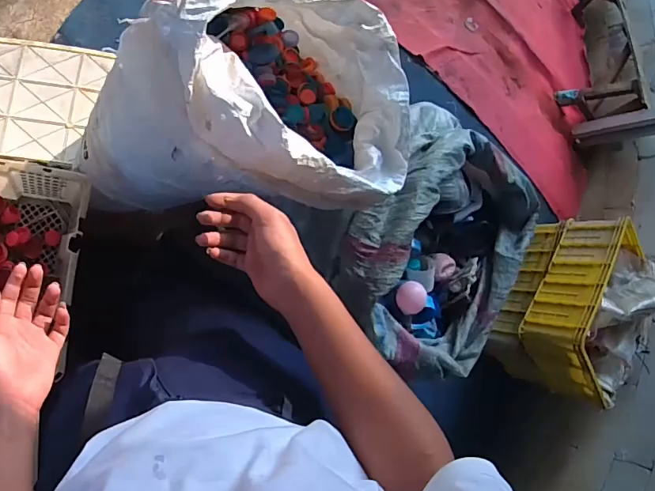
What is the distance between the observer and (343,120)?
2.543ft

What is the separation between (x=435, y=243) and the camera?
1.072 m

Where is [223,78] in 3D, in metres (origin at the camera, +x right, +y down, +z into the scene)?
(-0.110, -0.198, 0.539)

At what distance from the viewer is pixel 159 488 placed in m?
0.268

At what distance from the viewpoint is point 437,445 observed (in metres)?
0.402

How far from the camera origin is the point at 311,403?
45.6cm

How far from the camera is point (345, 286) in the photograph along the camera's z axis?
2.759 ft

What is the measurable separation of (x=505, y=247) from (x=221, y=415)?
87.4 cm

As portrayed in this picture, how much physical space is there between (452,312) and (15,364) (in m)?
0.897

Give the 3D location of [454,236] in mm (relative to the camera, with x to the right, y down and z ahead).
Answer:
(287, -27, 1063)

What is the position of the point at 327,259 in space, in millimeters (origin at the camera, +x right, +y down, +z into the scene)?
(0, 25, 878)

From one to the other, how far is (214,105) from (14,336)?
34.0 cm

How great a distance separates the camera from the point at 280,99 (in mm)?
771

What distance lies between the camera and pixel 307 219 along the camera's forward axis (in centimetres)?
95.5

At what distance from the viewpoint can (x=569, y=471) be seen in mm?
1648

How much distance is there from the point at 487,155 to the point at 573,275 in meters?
0.964
